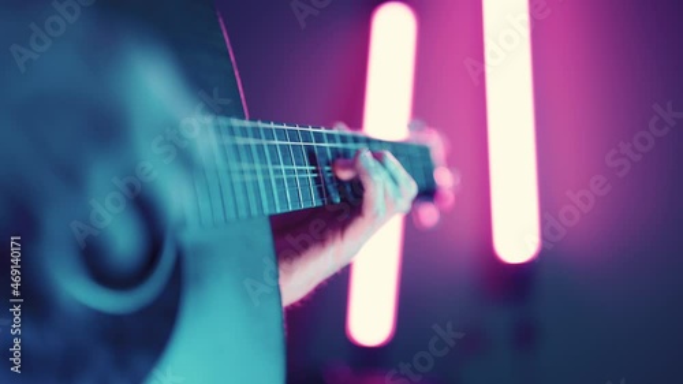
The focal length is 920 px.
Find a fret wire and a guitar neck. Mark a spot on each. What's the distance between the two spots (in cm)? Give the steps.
Fret wire: pixel (235, 186), depth ~ 58.2 cm
Guitar neck: pixel (283, 168), depth ~ 63.3 cm
Gap across the image ~ 3.0 cm
Depth gap = 63.3 - 58.2 = 5.1 cm
Total distance = sqrt(gap across the image**2 + depth gap**2) = sqrt(3.0**2 + 5.1**2) = 5.9 cm
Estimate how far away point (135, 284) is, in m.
0.53
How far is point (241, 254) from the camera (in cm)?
58.2
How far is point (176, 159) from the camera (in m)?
0.56
